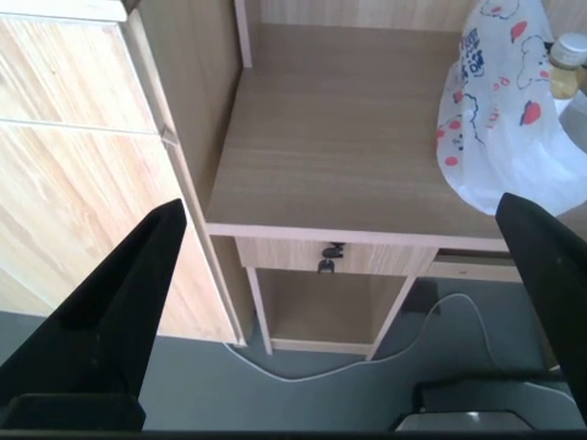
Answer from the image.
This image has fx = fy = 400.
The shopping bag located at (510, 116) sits 491 mm from the camera.
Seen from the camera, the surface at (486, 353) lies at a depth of 1130 mm.
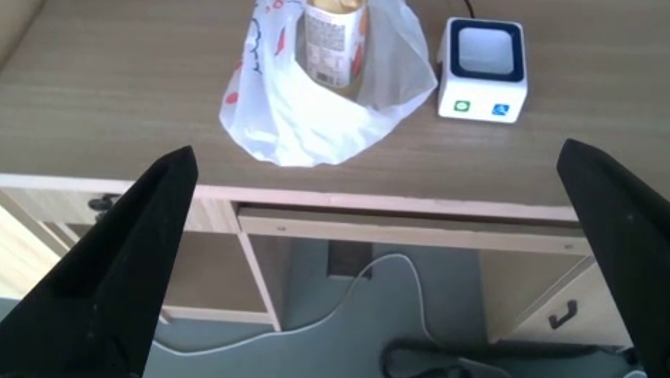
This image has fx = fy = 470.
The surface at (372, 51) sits 605 mm from the camera.
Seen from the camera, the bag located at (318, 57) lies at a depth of 546 mm.
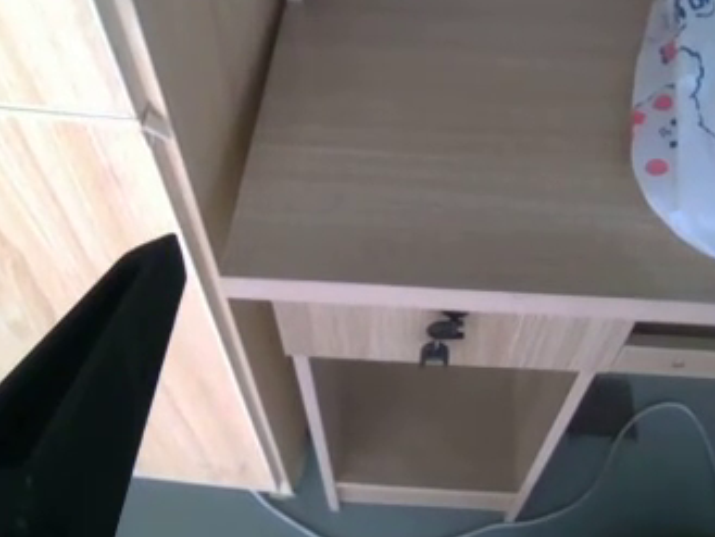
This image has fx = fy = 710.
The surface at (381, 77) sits 653 mm from the camera.
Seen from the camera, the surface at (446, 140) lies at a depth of 605 mm.
